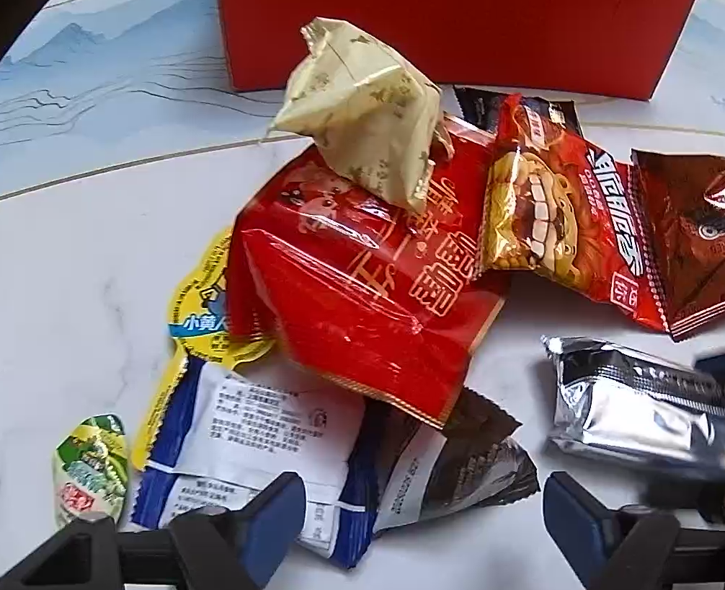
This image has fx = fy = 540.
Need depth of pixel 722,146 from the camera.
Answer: 12.4 inches
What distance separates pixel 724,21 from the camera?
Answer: 17.6 inches
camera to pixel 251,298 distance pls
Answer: 8.4 inches
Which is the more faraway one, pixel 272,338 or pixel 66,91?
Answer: Pixel 66,91
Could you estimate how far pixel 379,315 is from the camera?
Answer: 7.6 inches
